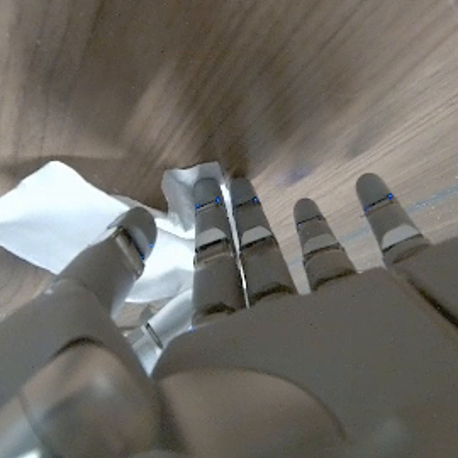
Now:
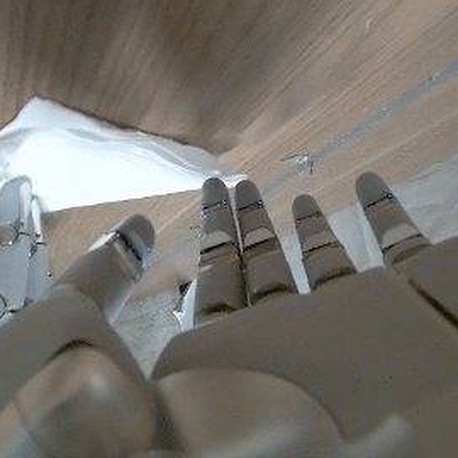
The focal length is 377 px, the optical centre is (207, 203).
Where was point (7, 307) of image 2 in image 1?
hidden
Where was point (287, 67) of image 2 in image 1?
[400, 132]
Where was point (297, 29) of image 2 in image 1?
[421, 101]
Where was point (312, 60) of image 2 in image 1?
[425, 128]
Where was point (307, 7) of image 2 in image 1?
[438, 84]
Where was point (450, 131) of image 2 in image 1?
out of view
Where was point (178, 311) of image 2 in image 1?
hidden
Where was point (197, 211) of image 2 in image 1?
hidden
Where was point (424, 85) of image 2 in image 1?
out of view
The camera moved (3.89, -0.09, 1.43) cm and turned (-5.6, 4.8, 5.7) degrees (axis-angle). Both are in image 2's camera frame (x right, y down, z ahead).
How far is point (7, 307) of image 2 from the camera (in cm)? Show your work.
Match in image 1: hidden, so can't triangulate
Estimated depth ≈ 17.4 cm
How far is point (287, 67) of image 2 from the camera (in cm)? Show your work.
Match in image 1: (400, 132)
Lens distortion: small, but non-square pixels can throw off triangulation
Estimated depth ≈ 18.0 cm
